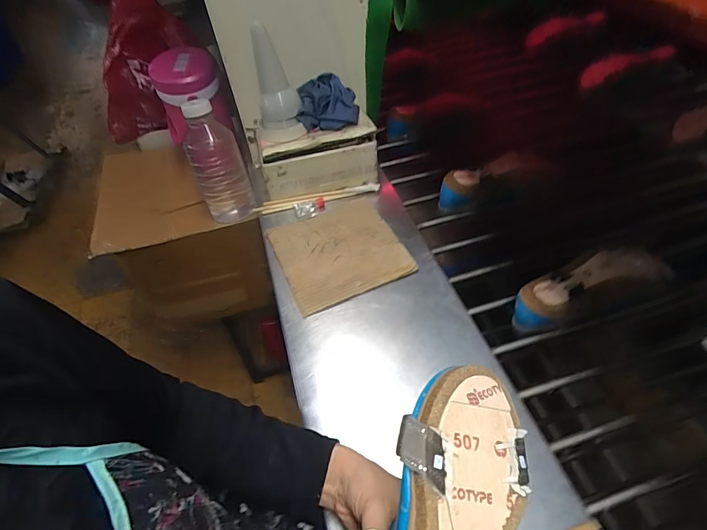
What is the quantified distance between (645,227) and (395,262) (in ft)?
1.42

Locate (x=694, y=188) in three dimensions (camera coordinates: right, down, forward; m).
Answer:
(0.623, -0.140, 0.725)

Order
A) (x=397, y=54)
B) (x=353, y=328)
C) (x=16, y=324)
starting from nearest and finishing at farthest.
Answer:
(x=16, y=324) → (x=353, y=328) → (x=397, y=54)

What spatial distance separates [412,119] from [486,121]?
0.18m

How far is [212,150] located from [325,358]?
44.8cm

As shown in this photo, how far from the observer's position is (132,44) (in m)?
0.88

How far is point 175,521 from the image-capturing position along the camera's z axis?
226 millimetres

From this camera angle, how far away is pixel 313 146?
63.7 cm

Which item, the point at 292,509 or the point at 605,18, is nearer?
the point at 292,509

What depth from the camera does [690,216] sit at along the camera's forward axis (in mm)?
685

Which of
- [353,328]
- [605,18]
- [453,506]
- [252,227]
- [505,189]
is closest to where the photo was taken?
[453,506]

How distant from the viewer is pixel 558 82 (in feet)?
3.30

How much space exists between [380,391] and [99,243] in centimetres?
62.0

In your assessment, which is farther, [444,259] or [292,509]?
[444,259]

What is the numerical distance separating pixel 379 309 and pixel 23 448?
1.302 ft

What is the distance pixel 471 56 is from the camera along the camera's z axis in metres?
1.03

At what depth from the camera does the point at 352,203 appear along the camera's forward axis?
68.5cm

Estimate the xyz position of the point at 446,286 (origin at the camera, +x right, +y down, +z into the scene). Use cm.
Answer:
(13.2, 3.1, 56.0)

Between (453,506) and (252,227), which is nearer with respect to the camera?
(453,506)

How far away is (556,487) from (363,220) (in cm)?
42.3

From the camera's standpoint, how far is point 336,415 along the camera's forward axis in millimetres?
442

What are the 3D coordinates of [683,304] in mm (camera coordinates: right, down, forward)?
(612, 74, 735)

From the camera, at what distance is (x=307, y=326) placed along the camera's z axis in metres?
0.52
